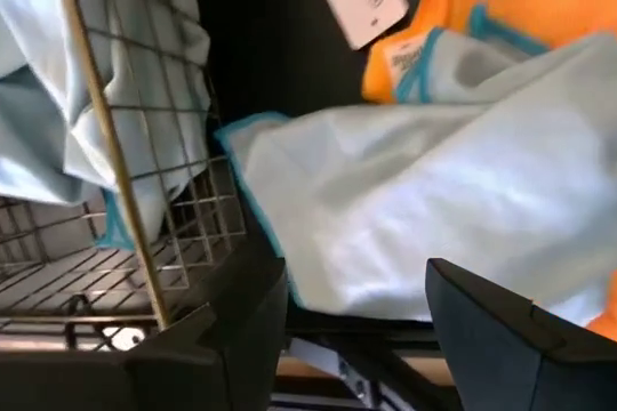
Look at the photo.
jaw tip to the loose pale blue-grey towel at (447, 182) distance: 74 millimetres.
